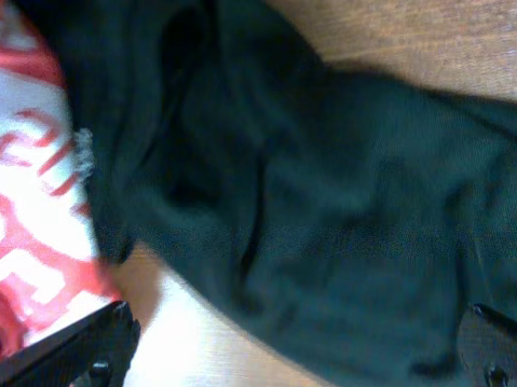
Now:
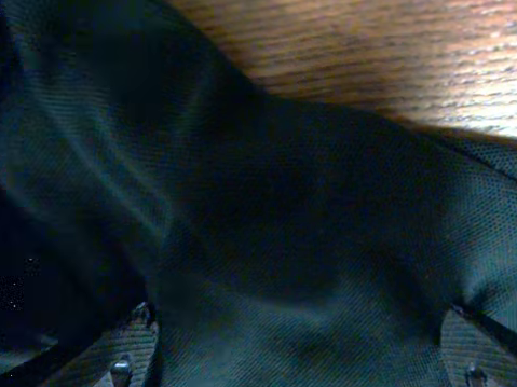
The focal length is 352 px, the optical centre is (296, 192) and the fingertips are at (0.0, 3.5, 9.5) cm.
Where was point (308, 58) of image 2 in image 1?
[356, 50]
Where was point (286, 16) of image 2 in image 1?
[345, 28]
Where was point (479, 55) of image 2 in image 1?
[450, 48]
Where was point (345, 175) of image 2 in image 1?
[371, 114]
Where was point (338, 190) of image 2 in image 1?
[368, 122]
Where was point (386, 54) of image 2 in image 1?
[399, 47]
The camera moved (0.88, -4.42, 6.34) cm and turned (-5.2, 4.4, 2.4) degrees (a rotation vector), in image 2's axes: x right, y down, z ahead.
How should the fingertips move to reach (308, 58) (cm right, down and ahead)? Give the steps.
Match in image 1: (356, 50)
Lens distortion: small
With the camera's turn undone = (356, 50) rotated by (5.2, -4.4, -2.4) degrees = (324, 11)
Shift in y = 11 - 58 = -47 px
Pixels from centre = 11 - 192 = -181 px
Depth = (focal length * move down - pixels from centre * move ahead) / shift = (352 * (-4.42) - (-181) * 6.34) / (-47) = (-1555.84 - (-1147.54)) / (-47) = -408.3 / (-47) = 8.7 cm
Right of the camera = (x - centre x) * depth / focal length = (308 - 296) * 8.7 / 352 = 0.3 cm
Down from the camera = (y - centre y) * depth / focal length = (58 - 192) * 8.7 / 352 = -3.3 cm
From the fingertips = (right, down, depth) - fingertips = (0.3, -3.3, 8.7) - (0.0, 3.5, 9.5) = (0.3, -6.8, -0.8) cm
Between the fingers? no
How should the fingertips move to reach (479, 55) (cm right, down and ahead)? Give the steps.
Match in image 1: (450, 48)
Lens distortion: small
With the camera's turn undone = (450, 48) rotated by (5.2, -4.4, -2.4) degrees = (418, 8)
Shift in x = 418 - 479 = -61 px
Pixels from centre = 418 - 296 = 122 px
Depth = (focal length * move right - pixels from centre * move ahead) / shift = (352 * 0.88 - 122 * 6.34) / (-61) = (309.76 - 773.48) / (-61) = -463.72 / (-61) = 7.6 cm
Right of the camera = (x - centre x) * depth / focal length = (479 - 296) * 7.6 / 352 = 4.0 cm
Down from the camera = (y - centre y) * depth / focal length = (55 - 192) * 7.6 / 352 = -3.0 cm
From the fingertips = (right, down, depth) - fingertips = (4.0, -3.0, 7.6) - (0.0, 3.5, 9.5) = (4.0, -6.5, -1.9) cm
Between the fingers? no
